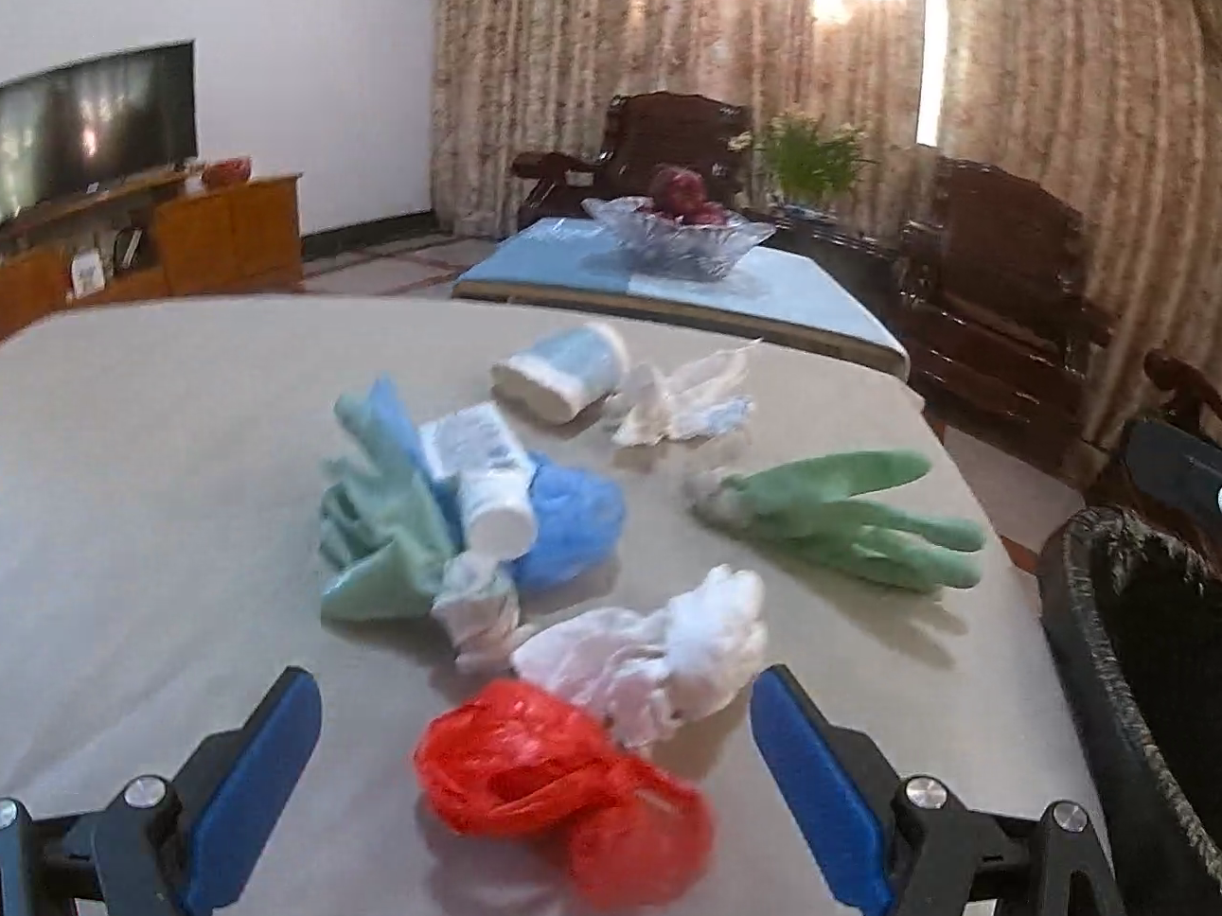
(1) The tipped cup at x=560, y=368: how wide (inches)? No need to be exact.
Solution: About 3 inches.
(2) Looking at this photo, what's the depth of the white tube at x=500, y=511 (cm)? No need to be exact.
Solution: About 21 centimeters.
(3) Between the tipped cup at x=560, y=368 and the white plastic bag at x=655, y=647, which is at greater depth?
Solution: The tipped cup.
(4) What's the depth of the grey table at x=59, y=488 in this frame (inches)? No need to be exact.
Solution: About 12 inches.
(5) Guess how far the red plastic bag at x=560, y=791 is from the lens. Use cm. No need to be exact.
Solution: About 14 centimeters.
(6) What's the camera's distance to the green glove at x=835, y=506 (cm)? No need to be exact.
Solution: About 24 centimeters.
